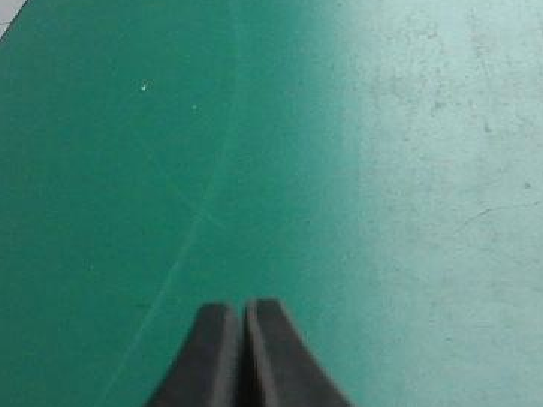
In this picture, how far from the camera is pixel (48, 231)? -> Looks like 400 mm.
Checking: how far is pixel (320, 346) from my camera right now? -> Somewhere near 329 mm.
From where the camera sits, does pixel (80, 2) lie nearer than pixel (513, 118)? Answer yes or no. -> no
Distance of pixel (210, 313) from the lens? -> I'd say 111 mm.
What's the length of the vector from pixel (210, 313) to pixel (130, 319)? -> The distance is about 249 mm.
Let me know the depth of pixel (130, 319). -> 350 mm, roughly.
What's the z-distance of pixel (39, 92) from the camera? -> Roughly 501 mm from the viewpoint.
